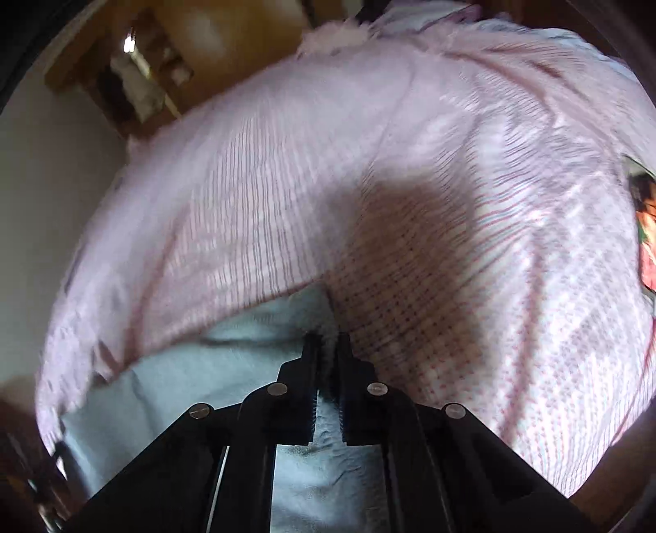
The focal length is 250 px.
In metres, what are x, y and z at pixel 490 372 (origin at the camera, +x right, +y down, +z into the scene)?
(0.089, 0.054, 0.107)

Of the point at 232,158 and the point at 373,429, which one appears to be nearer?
the point at 373,429

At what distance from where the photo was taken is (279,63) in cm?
99.0

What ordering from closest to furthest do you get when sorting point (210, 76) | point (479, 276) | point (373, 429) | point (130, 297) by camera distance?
point (373, 429) → point (479, 276) → point (130, 297) → point (210, 76)

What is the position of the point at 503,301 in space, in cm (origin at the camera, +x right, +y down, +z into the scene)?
(10.5, 1.6, 12.2)

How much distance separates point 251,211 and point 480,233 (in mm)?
213

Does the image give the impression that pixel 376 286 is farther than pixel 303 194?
No

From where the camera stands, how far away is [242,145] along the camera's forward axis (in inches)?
14.37

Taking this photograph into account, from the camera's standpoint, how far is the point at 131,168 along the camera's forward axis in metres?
0.884

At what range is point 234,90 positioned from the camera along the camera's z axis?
2.825ft

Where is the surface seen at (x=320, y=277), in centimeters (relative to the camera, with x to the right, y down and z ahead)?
(-0.4, 0.2, 17.7)

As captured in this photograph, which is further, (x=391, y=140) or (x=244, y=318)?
(x=391, y=140)

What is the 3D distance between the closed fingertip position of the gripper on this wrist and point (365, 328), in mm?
30

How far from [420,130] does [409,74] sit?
0.230 m

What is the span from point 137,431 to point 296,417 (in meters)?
0.203

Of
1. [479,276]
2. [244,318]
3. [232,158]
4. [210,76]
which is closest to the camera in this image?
[479,276]

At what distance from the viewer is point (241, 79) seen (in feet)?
6.140

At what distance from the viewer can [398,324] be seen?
141 millimetres

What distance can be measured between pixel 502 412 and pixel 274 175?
299mm

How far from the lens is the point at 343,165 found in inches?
9.21

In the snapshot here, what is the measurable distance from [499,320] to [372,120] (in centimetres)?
26.5

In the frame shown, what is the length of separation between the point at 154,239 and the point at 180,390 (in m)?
0.270

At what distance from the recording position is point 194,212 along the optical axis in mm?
304

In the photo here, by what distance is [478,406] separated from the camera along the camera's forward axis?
10.2 cm

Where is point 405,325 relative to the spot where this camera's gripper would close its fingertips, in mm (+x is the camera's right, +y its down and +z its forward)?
(45, -6, 10)

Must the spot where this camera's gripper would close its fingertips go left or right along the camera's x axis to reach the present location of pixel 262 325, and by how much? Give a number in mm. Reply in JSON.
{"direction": "left", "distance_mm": 41}

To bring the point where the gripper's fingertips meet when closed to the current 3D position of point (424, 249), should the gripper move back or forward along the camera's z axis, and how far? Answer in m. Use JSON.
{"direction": "forward", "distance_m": 0.029}
